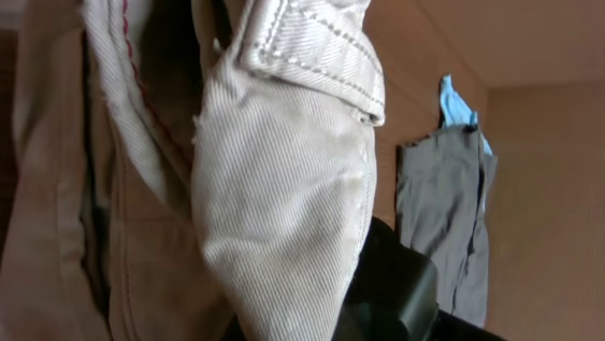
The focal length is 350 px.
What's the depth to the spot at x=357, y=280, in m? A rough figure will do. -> About 0.16 m from the camera.
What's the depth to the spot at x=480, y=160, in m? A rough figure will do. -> About 0.75 m from the camera.
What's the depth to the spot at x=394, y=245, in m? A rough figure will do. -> About 0.18 m from the camera.
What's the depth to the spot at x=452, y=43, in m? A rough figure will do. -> About 0.74 m from the camera.
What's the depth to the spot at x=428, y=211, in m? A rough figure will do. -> About 0.67 m from the camera.
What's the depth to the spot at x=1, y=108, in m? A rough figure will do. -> About 0.20 m from the camera.
